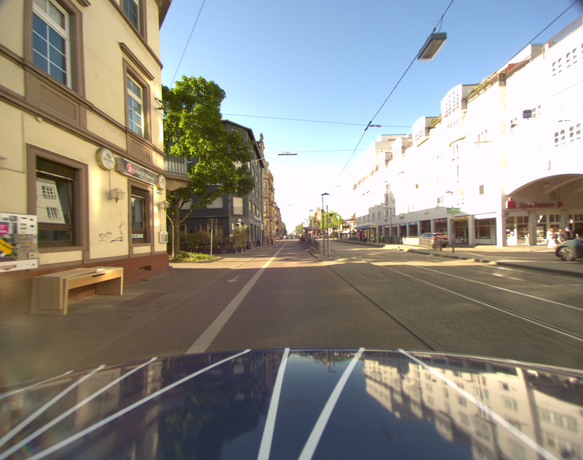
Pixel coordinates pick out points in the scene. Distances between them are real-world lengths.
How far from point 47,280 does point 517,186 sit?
30.9m

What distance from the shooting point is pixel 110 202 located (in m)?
6.32

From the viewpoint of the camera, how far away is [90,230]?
581 centimetres

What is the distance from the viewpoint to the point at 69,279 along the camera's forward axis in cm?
464

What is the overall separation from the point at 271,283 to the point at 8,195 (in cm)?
641

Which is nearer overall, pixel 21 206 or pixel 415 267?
pixel 21 206

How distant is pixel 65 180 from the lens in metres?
5.30

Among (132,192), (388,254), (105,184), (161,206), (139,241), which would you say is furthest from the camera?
(388,254)

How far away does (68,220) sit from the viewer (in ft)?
17.8

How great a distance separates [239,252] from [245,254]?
1.52 m

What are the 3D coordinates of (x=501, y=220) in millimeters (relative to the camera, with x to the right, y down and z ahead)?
(20100, -839, 21674)

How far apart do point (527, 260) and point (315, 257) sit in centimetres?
1208

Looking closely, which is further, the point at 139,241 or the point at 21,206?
the point at 139,241

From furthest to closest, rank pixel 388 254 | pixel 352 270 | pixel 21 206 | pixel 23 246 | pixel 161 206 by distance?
pixel 388 254, pixel 352 270, pixel 161 206, pixel 21 206, pixel 23 246

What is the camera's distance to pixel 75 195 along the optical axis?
5475mm

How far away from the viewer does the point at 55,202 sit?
18.2 ft

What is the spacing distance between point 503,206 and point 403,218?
18.3 metres

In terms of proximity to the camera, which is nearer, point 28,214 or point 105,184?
point 28,214

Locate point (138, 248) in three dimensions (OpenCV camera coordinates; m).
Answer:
(-5.37, 0.66, 7.61)

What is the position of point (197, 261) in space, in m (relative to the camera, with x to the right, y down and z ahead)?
(-6.05, 2.02, 13.98)

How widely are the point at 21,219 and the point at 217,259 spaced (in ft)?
39.4

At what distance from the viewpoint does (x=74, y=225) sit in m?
5.43

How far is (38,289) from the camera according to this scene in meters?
4.10
